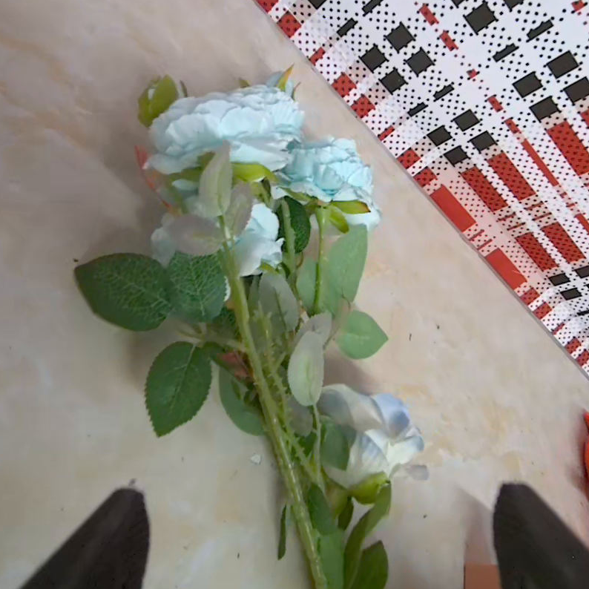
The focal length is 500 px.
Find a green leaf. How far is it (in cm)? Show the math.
Location: (121, 279)
Endpoints: (84, 297), (169, 288)
Size in the image = √((169 − 84)² + (297 − 288)²) = 85 px
True size ≈ 4.2 cm
Distance from the camera = focal length × true size ÷ size in the image = 500 × 4.2 ÷ 85 = 24.7 cm
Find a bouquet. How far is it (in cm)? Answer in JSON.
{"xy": [249, 273], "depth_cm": 25.8}
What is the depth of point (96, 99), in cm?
29.8
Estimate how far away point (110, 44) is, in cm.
32.2
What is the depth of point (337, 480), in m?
0.28
